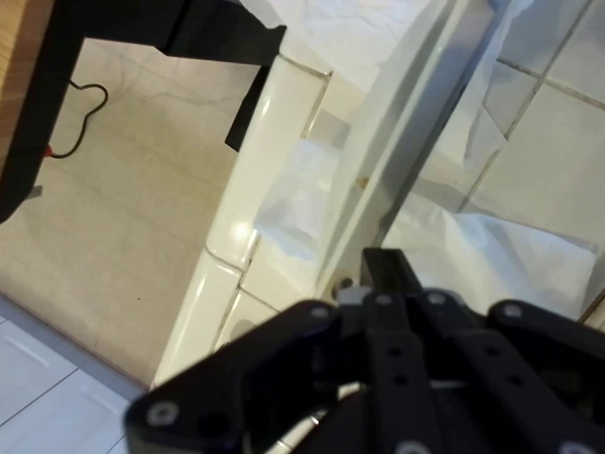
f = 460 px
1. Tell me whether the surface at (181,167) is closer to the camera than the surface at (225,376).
No.
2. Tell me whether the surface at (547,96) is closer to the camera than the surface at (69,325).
Yes.
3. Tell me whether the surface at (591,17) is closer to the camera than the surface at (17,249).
Yes.
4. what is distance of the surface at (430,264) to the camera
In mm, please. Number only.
286
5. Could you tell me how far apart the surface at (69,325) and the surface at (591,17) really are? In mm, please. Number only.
1915
